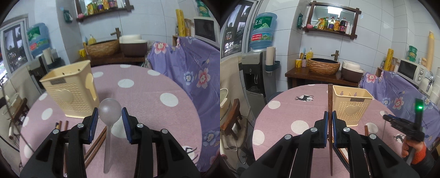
- quick q: the translucent spoon @ (109,110) under 29 centimeters from the cam? True or false?
- True
- Of the pink polka-dot tablecloth @ (158,116) and the point at (103,115), which has the smaller depth?
- The point at (103,115) is nearer the lens.
- Depth reading at the point at (123,106)?
- Roughly 25.9 centimeters from the viewpoint.
- Is the point at (88,66) nearer to the camera than the point at (107,69), or the other way round?
- The point at (88,66) is closer.
